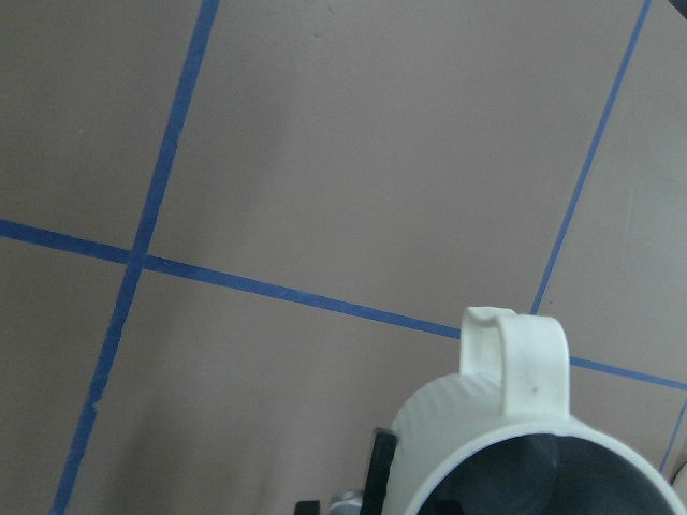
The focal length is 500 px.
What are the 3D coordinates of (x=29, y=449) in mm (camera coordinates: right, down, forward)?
(-203, 122, 320)

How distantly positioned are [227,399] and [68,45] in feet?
0.845

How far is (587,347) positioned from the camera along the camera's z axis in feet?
1.922

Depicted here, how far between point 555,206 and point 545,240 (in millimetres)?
36

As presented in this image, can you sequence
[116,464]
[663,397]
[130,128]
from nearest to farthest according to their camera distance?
[130,128] → [116,464] → [663,397]

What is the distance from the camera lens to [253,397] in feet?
1.279

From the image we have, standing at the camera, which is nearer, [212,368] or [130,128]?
[130,128]

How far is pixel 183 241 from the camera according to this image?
13.38 inches

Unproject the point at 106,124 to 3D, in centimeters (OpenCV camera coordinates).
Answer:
(-14.4, -8.3, 30.4)

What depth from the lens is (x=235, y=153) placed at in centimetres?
34.4

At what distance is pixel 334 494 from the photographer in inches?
17.69

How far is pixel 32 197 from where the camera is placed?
29.3cm

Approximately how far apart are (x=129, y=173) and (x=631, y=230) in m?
0.539

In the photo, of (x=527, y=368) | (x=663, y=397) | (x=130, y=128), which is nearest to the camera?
(x=527, y=368)

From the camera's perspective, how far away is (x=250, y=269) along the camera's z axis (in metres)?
0.367

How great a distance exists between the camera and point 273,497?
0.418 meters

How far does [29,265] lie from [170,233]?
83 mm

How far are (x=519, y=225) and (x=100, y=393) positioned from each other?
389 millimetres

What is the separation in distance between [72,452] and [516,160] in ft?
1.419

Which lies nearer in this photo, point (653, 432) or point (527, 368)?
point (527, 368)

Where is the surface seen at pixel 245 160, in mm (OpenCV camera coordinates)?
(-69, -70, 348)

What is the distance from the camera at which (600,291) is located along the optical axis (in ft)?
1.889

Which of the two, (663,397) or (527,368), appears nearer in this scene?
(527,368)
